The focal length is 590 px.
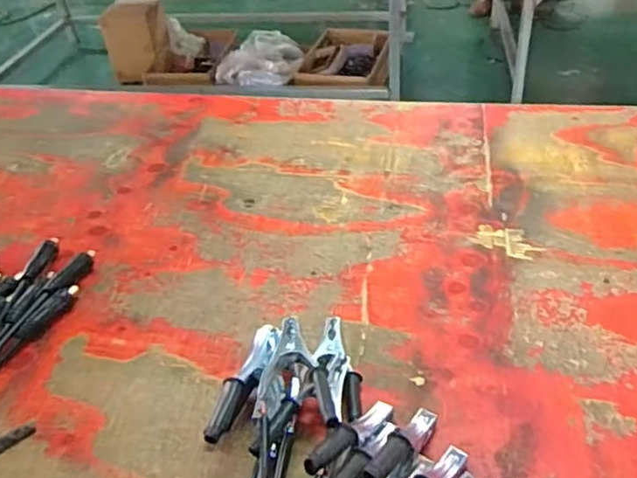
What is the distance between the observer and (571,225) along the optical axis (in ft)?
2.83

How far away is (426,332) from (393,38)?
2039 mm

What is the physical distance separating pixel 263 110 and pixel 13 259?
550 mm

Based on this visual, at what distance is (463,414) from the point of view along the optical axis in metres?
0.65

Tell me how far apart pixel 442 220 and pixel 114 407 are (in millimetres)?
516

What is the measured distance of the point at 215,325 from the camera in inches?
30.92

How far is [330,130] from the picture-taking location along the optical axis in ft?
3.68

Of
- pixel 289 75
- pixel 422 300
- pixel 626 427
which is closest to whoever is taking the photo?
pixel 626 427

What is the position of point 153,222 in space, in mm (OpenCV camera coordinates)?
(-267, -29, 967)

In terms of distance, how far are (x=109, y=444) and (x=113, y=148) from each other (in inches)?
25.48

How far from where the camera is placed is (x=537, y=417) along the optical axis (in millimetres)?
643

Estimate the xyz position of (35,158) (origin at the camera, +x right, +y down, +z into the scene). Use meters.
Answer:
(-0.556, -0.160, 1.168)

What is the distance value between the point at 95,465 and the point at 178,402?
0.10 meters

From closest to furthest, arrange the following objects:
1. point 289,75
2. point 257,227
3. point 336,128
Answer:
point 257,227 < point 336,128 < point 289,75

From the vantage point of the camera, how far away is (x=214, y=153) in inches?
43.70

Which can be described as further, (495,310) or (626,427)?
(495,310)

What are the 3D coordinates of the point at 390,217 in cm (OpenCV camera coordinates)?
(11.2, -3.6, 91.8)

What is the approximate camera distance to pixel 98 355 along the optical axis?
765mm

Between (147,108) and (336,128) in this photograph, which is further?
(147,108)

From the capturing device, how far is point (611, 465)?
59.3cm

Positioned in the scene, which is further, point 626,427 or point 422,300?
point 422,300

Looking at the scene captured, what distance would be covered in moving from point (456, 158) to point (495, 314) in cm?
36.0

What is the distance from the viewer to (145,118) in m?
1.23
